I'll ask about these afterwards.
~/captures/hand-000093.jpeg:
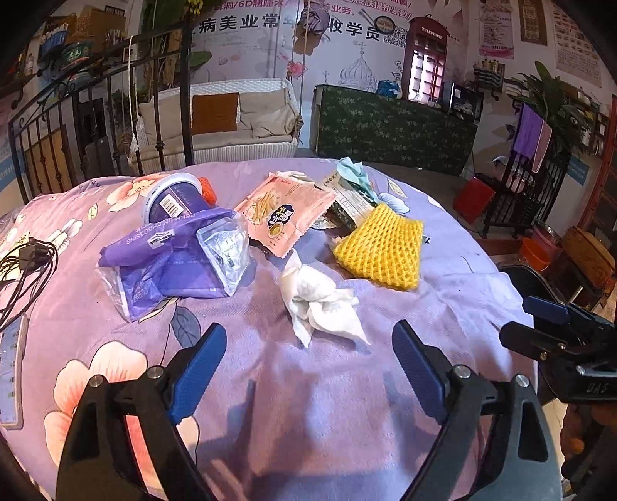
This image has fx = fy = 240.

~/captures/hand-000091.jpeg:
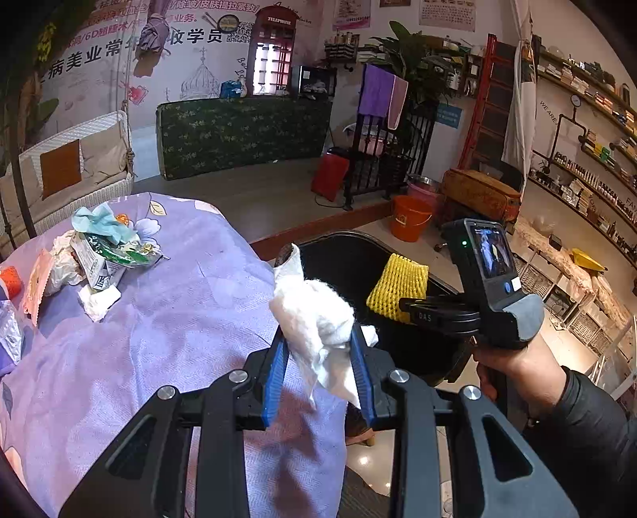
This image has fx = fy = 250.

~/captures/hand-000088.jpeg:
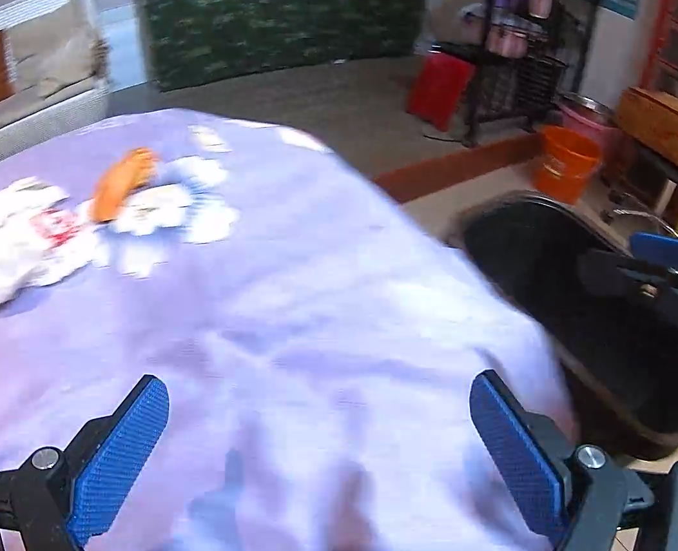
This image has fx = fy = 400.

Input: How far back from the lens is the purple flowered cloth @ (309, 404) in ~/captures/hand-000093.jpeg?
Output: 0.4 ft.
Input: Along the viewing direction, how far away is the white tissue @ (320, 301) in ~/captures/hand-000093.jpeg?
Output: 0.6 ft.
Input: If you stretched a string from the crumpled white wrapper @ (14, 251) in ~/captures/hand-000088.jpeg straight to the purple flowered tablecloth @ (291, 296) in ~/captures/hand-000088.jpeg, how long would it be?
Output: 0.7 ft.
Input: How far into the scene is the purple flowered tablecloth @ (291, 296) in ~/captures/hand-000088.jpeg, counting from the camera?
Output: 0.8 ft.
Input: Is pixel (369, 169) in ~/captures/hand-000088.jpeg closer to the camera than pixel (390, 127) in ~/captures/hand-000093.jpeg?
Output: Yes.
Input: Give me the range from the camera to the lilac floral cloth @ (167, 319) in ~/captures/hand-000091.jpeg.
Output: 0.6 ft.
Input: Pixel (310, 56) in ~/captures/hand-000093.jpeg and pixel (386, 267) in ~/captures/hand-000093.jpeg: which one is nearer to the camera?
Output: Pixel (386, 267) in ~/captures/hand-000093.jpeg.
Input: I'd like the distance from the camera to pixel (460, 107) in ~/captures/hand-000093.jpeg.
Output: 6.3 ft.
